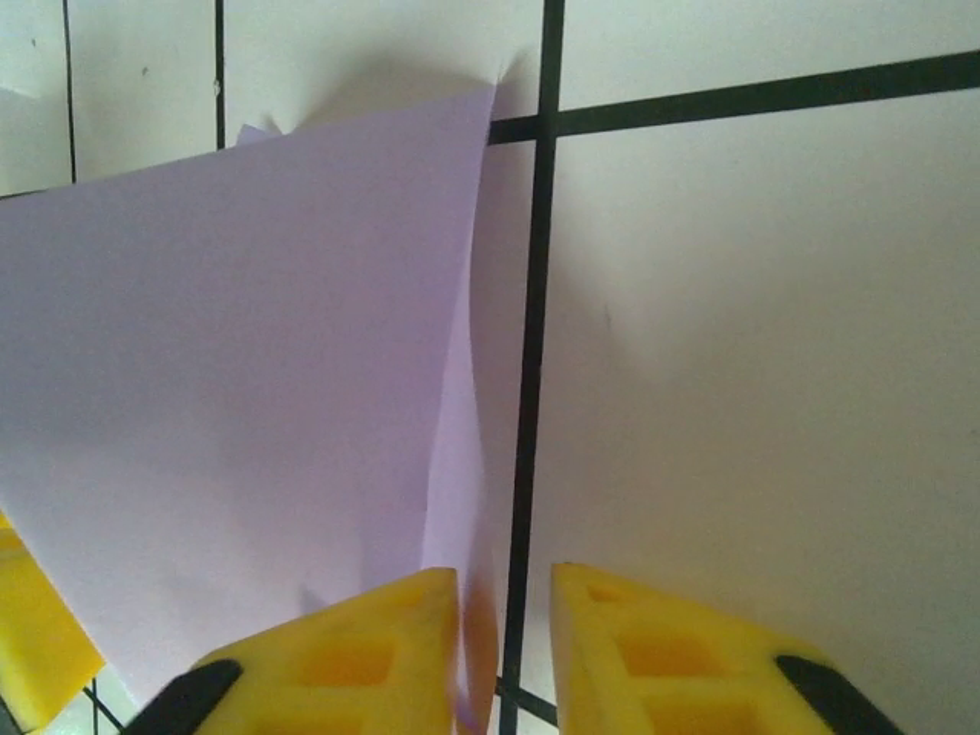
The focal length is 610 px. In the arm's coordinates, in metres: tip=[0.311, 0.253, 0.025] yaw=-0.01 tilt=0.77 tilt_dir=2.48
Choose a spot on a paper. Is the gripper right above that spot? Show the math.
Paper: at (239, 435)
Spot straight below the gripper: (549, 572)
Error right in the picture ≈ -0.084 m
Error up in the picture ≈ 0.018 m
Picture right, in the arm's axes = (cos(yaw), sin(yaw)) = (cos(-0.01), sin(-0.01)) = (1.000, -0.010)
Picture up, in the arm's axes = (-sin(yaw), cos(yaw)) = (0.010, 1.000)
Move = error right × picture right + error up × picture up = -0.084 × (1.000, -0.010) + 0.018 × (0.010, 1.000) = (-0.084, 0.019) m
Goal = tip + move = (0.311, 0.253) + (-0.084, 0.019) = (0.227, 0.272) m
Distance to move = √((-0.084)² + 0.019²) = 0.086 m
Lined up (within 0.02 m)? 0.086 ≥ 0.02, so no
